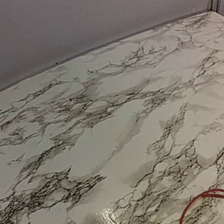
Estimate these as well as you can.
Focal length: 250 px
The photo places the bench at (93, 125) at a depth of 42.5 centimeters.
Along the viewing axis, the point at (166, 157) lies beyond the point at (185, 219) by 7.0 centimeters.
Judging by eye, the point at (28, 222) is 31.2 centimeters from the camera.
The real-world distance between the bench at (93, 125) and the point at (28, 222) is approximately 19.3 centimeters.
